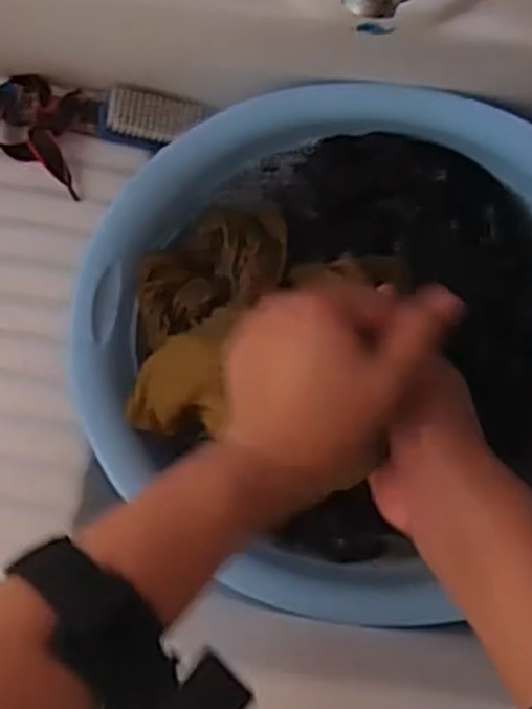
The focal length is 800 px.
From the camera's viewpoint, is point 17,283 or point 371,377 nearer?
point 371,377

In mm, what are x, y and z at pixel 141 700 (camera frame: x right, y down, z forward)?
(-47, 131, 307)

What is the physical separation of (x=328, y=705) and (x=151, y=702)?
218 millimetres

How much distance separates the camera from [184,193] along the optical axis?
0.56m

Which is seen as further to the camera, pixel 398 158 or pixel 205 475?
pixel 398 158

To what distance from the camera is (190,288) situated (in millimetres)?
568

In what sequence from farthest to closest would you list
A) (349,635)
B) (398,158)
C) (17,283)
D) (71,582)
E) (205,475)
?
1. (17,283)
2. (398,158)
3. (349,635)
4. (205,475)
5. (71,582)

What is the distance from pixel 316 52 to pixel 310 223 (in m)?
0.11

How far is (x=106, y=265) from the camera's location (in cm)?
53.0

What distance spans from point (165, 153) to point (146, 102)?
0.278 ft

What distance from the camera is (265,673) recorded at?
19.34 inches

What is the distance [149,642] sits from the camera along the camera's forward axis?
31.0cm

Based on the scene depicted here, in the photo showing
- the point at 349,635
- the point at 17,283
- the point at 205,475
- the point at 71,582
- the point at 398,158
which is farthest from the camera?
the point at 17,283

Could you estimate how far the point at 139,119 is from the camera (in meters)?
0.60

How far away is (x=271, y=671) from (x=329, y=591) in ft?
0.23

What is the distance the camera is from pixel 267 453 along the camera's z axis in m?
0.35

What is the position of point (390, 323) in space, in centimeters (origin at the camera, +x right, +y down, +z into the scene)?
(5.7, -1.5, 37.1)

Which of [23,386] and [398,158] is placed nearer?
[398,158]

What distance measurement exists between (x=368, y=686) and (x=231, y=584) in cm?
10.3

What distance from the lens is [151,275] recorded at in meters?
0.55

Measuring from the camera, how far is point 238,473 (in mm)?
342

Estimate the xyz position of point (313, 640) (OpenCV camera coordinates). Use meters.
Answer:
(0.029, 0.177, 0.504)

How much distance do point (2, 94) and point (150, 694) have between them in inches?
17.98
